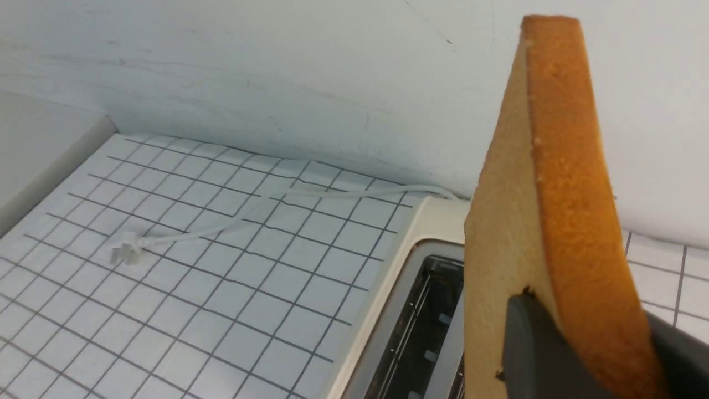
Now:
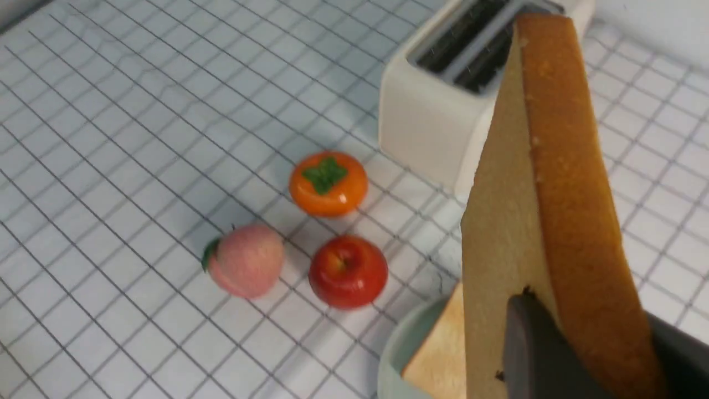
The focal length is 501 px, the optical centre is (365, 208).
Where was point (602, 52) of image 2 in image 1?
hidden
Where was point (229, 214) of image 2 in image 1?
out of view
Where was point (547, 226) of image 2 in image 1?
on the gripper
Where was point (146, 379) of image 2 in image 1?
out of view
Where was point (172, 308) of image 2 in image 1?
out of view
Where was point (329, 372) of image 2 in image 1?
out of view
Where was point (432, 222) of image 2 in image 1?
out of view
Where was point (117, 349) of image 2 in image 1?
out of view
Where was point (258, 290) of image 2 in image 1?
out of view
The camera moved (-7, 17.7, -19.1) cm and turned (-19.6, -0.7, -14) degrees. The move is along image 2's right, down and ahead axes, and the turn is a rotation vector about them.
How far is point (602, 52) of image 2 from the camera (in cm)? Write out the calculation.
In image 1: hidden, so can't triangulate
Depth: about 67.0 cm
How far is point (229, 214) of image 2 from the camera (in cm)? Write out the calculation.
In image 1: out of view, so can't triangulate
Depth: about 60.2 cm
